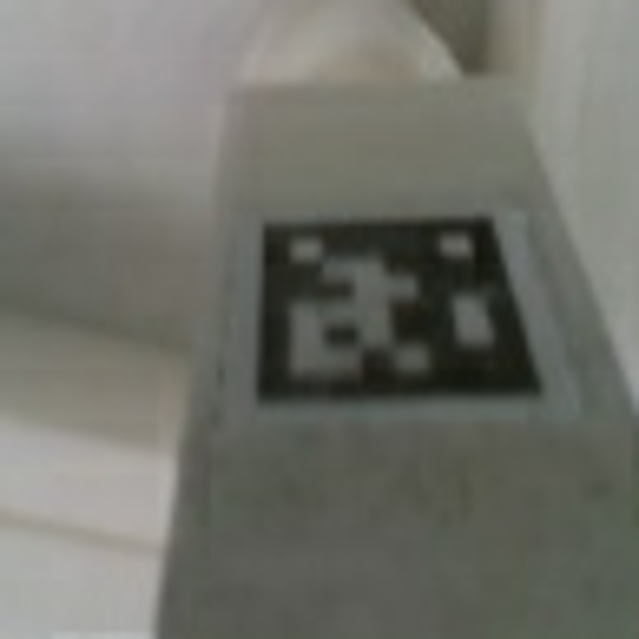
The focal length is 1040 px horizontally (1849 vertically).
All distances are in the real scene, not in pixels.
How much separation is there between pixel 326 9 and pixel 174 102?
28 mm

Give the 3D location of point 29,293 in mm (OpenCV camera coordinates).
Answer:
(-41, -2, 148)

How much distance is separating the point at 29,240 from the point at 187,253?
0.072 feet

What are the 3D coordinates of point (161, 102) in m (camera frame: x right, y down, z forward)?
(-0.022, -0.017, 0.146)

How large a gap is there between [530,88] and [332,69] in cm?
2.5

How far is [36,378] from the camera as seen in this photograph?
0.135 meters

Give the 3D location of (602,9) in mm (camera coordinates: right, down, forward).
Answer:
(34, -21, 124)

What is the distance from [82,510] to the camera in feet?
0.420

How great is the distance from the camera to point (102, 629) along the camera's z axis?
0.430 ft

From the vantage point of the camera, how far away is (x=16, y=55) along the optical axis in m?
0.143

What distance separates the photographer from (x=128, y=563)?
0.426 feet

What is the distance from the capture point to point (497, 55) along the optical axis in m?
0.142

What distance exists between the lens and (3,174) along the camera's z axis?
0.145 m

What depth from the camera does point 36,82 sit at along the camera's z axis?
5.67 inches

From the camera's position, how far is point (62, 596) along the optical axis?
13.0 cm
